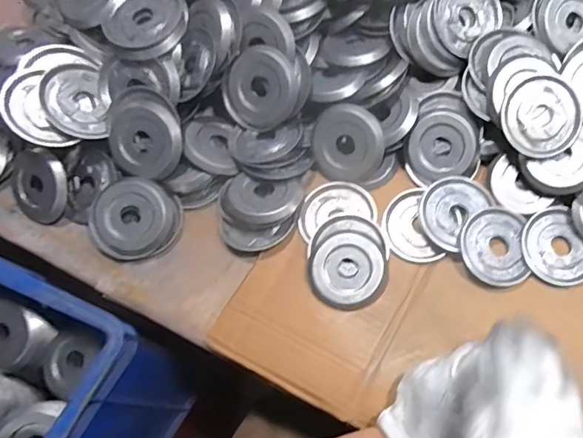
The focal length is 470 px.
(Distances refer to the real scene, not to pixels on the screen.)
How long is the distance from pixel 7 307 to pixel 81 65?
0.945 feet

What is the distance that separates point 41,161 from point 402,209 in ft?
1.393

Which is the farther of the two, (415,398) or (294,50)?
(294,50)

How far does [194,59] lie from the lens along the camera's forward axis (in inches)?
23.47

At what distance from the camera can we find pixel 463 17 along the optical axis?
1.715 feet

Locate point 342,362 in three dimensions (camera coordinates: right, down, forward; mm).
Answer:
(55, 152, 490)

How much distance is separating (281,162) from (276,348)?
21.0 centimetres

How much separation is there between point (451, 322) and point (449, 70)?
283mm

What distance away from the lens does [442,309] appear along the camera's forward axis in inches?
18.88

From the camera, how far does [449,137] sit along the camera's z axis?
0.521m

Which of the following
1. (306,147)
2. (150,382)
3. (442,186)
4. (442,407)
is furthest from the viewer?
(150,382)

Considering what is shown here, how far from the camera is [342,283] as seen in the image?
500 millimetres

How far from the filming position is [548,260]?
0.461m

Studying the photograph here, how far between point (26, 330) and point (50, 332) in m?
0.023

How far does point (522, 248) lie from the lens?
470 mm

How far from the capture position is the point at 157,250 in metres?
0.585

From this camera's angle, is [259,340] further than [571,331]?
Yes

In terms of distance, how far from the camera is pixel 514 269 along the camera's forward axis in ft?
1.529

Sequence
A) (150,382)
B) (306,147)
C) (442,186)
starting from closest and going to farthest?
(442,186) → (306,147) → (150,382)

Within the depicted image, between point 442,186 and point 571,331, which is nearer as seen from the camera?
point 571,331

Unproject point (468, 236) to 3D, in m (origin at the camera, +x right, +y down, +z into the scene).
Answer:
(0.190, 0.019, 0.479)

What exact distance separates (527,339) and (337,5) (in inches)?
17.30

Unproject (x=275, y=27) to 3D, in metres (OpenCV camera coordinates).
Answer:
(-0.011, -0.213, 0.563)
